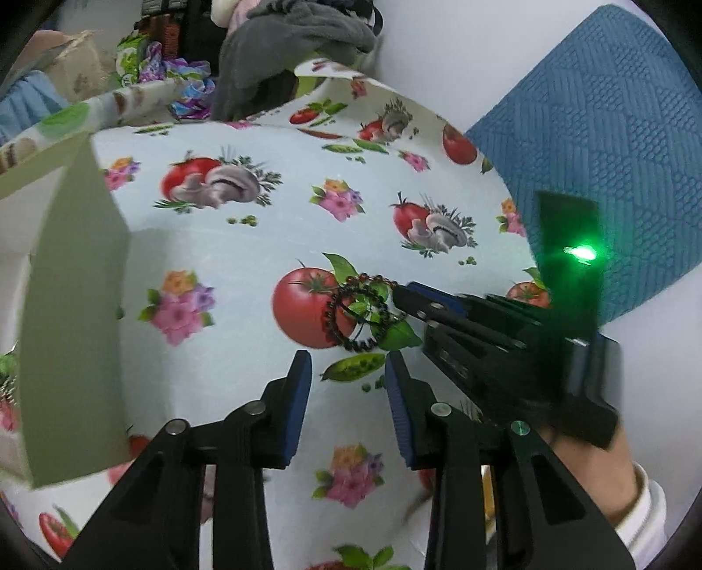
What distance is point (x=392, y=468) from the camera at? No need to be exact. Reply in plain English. The depth of point (x=392, y=468) is 18 cm.
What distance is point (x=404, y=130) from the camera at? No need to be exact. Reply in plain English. The depth of point (x=404, y=130) is 39 cm.
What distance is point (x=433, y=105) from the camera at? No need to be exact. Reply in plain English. The depth of point (x=433, y=105) is 50 cm.
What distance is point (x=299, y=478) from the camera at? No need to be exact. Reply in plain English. The depth of point (x=299, y=478) is 15 cm.
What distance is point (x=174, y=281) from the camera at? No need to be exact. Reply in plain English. The depth of point (x=174, y=281) is 17 cm.
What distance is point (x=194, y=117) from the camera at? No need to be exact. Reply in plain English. The depth of point (x=194, y=117) is 78 cm.
